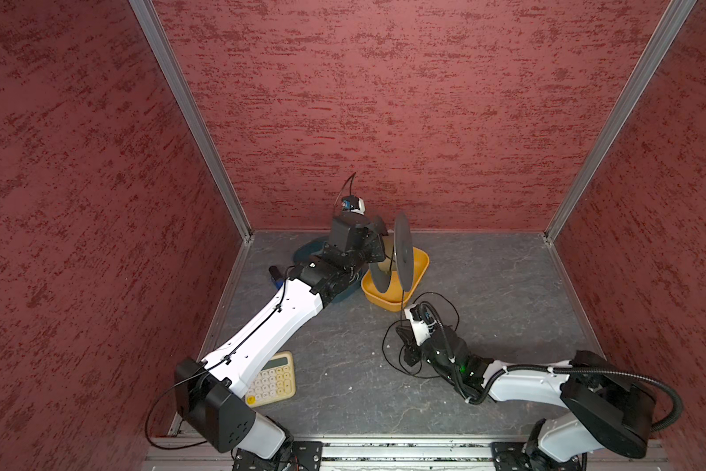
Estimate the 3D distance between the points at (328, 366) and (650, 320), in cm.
85.0
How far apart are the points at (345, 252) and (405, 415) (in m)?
0.509
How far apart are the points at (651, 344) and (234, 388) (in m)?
0.951
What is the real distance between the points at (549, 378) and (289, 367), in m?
0.658
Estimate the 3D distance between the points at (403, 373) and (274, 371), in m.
0.352
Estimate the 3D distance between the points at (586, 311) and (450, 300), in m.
0.463
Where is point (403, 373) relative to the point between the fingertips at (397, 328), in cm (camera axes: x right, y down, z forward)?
1.9, 12.8, 2.4
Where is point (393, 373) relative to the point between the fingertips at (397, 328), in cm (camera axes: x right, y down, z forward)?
-0.8, 13.8, 5.2
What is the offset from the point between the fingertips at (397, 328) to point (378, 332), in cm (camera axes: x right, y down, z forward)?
-5.3, 4.1, 13.2
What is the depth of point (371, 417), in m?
0.823
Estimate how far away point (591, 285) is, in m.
1.052
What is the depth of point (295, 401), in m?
0.848
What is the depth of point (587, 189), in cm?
106.3
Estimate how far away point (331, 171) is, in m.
1.058
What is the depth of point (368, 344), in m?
0.947
